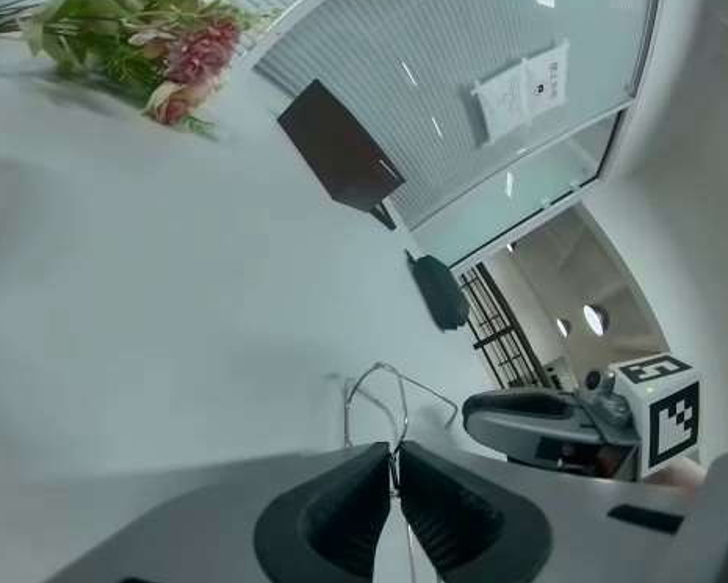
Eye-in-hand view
Between the surface at (240, 381) and the surface at (381, 265), the one lying at greater depth is the surface at (381, 265).
Measured point to point, the surface at (191, 226) and the surface at (284, 378) are 103 mm apart.
The surface at (191, 226) is at a depth of 125 mm.
The range from the camera to the surface at (451, 177) is 1106 mm.
The actual distance between the surface at (237, 146) and the surface at (451, 177) is close to 1131 mm.
The actual distance between the surface at (288, 463) and the surface at (381, 265) is close to 285 mm.
